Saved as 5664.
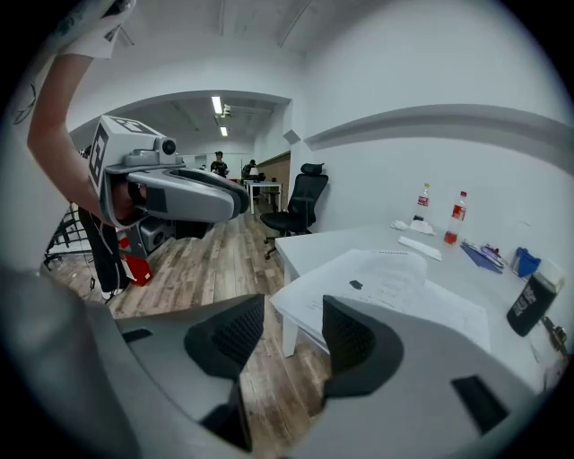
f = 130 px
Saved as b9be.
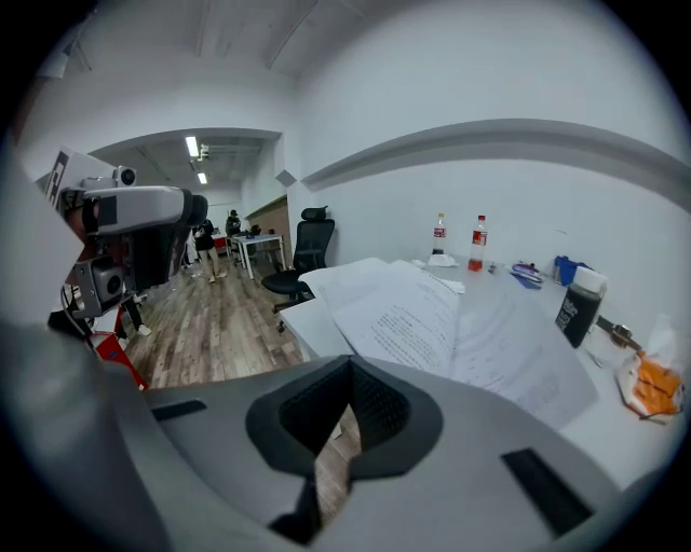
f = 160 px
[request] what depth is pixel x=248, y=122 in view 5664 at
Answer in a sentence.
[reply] The range from the camera to pixel x=248, y=122 in view 5664 is 436 cm.
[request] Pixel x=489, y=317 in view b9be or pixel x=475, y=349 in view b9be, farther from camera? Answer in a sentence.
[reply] Of the two, pixel x=489, y=317 in view b9be and pixel x=475, y=349 in view b9be, the farther is pixel x=489, y=317 in view b9be.
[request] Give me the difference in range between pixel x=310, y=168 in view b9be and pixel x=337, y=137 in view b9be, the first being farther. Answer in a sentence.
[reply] Taking pixel x=337, y=137 in view b9be as the reference, pixel x=310, y=168 in view b9be is farther away by 41 cm.
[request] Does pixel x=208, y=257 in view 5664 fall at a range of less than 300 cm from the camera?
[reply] Yes
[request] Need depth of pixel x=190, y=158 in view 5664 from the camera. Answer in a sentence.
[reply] The distance from the camera to pixel x=190, y=158 in view 5664 comes out to 466 cm.
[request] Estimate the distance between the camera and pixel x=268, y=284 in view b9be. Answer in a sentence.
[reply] The z-distance from the camera to pixel x=268, y=284 in view b9be is 144 cm.
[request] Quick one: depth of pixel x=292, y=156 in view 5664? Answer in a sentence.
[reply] The z-distance from the camera to pixel x=292, y=156 in view 5664 is 217 cm.
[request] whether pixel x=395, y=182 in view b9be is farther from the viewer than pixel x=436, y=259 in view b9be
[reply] Yes
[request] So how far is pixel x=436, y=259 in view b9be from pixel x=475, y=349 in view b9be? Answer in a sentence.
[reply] Pixel x=436, y=259 in view b9be and pixel x=475, y=349 in view b9be sit about 58 cm from each other.
